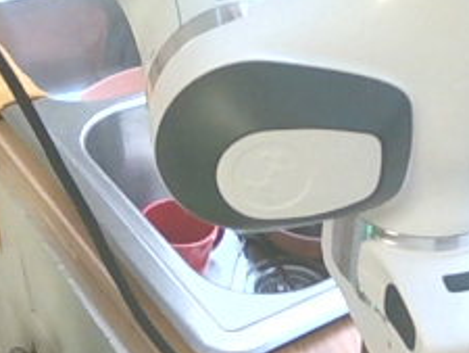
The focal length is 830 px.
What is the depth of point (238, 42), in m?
0.340
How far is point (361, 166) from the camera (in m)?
0.347
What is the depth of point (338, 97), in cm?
33.3
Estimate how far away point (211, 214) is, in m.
0.360
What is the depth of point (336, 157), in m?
0.341
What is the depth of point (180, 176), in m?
0.351
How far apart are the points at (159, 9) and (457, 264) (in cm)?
19.2
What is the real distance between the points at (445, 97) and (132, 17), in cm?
17.3
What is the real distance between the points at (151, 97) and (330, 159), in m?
0.090
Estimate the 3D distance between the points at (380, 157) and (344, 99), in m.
0.031
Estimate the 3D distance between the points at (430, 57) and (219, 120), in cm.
9.1
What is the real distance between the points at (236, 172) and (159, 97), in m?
0.050
